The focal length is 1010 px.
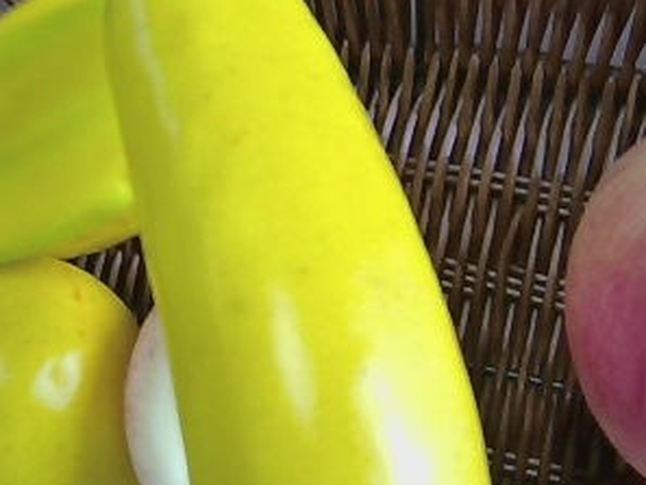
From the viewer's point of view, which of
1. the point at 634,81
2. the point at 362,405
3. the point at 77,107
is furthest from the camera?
the point at 634,81

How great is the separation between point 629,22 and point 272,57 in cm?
15.0

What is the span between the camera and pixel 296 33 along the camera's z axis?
131mm

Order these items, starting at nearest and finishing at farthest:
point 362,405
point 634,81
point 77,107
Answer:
1. point 362,405
2. point 77,107
3. point 634,81

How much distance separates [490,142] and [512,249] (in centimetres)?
2.8

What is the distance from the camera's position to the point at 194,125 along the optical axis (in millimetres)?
121

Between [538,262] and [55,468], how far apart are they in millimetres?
132

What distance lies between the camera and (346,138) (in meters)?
0.124

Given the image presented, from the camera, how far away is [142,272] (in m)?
0.274

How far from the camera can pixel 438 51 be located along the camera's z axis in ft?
0.875

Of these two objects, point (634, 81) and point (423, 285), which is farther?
point (634, 81)

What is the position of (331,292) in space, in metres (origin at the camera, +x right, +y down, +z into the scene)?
(0.001, 0.006, 0.112)

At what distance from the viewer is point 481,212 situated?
0.267m

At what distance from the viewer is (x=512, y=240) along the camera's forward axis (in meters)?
0.266

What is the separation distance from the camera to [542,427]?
264mm

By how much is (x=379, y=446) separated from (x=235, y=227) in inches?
1.14

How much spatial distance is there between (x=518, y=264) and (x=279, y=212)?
0.162m

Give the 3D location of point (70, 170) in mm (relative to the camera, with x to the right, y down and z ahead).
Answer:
(-59, -17, 232)

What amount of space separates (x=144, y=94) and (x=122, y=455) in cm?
14.3

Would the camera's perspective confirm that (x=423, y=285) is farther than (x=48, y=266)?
No

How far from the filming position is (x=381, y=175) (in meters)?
0.125

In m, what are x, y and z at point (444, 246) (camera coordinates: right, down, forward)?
(0.032, 0.001, 0.272)
